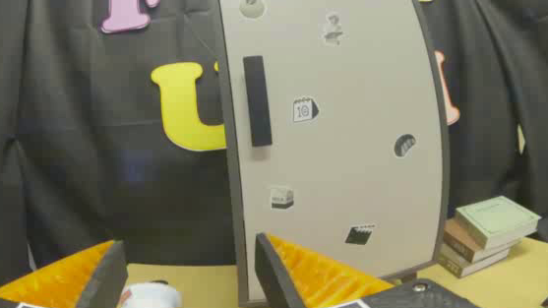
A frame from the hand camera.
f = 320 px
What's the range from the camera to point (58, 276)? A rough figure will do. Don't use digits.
ten centimetres
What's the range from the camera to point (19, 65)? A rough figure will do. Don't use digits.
ninety-five centimetres
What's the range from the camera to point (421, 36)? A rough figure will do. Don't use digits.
fifty centimetres
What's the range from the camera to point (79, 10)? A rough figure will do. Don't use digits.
one hundred centimetres
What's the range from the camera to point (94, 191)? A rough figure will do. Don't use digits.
one hundred centimetres
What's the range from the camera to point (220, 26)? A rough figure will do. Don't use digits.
fifty centimetres
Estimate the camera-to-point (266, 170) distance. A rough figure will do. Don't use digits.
fifty-one centimetres
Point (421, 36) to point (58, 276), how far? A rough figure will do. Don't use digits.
sixty-one centimetres
